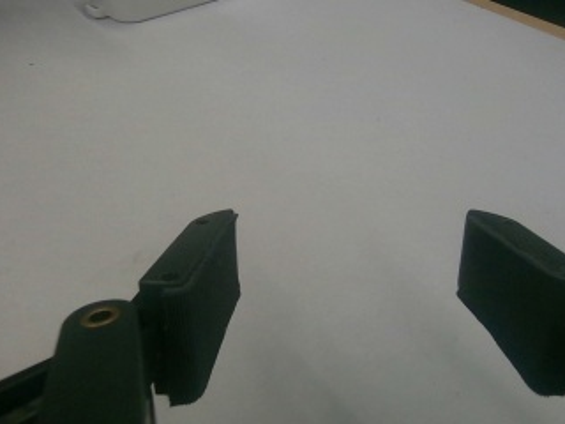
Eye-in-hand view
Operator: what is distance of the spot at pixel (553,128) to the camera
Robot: That's 10.1 inches.
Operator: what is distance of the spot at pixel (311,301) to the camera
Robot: That's 6.4 inches.
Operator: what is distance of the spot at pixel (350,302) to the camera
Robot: That's 6.4 inches.
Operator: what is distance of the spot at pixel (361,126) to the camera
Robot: That's 9.9 inches.
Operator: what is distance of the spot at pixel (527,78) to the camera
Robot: That's 12.0 inches.
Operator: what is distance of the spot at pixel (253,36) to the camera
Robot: That's 13.3 inches.
